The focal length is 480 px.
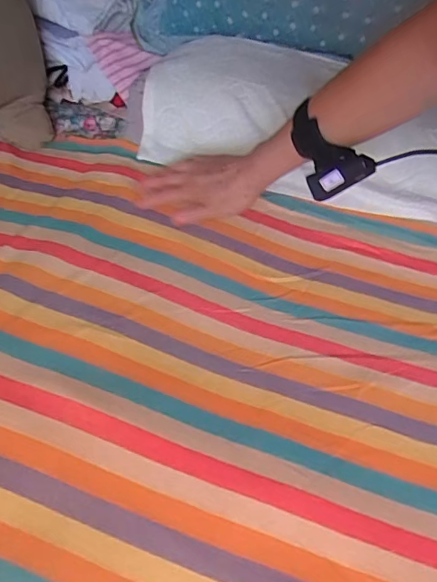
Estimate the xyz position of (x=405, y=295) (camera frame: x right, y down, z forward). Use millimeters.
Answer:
(238, 5, 622)

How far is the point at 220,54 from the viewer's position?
748 mm

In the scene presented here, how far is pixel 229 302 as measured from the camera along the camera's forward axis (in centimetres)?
58.9

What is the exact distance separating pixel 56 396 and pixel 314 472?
0.844ft

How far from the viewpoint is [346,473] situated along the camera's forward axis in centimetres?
46.3

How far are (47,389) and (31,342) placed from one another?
0.059 m

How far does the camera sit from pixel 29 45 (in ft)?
2.345

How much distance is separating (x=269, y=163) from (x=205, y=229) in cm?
12.9

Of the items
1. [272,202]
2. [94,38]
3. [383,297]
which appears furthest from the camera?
[94,38]

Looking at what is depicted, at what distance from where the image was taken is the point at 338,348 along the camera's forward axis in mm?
561

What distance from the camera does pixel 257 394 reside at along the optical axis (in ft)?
1.687

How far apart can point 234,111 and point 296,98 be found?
105mm

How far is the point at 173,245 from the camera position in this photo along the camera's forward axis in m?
0.619

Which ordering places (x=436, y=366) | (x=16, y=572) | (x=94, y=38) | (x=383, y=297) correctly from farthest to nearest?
(x=94, y=38), (x=383, y=297), (x=436, y=366), (x=16, y=572)

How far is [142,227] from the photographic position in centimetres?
63.4

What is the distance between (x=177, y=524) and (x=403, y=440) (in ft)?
0.766

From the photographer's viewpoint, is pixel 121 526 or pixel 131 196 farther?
pixel 131 196

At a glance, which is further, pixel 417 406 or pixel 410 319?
pixel 410 319

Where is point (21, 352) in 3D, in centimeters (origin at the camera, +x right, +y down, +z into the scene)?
(-20.5, 6.4, 49.7)

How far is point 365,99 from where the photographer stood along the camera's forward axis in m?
0.458

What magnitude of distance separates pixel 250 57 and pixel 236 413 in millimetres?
564

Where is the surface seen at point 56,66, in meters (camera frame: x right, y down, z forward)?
(-0.282, -0.392, 0.815)

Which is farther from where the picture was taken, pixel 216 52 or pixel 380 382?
pixel 216 52
